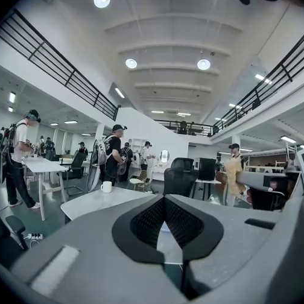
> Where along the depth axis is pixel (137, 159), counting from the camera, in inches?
160.7
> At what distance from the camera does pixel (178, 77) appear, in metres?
4.251
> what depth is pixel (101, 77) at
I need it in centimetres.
318.6
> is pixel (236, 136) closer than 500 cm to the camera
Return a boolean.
True
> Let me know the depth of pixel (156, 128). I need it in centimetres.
419.9
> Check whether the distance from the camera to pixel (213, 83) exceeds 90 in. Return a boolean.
True
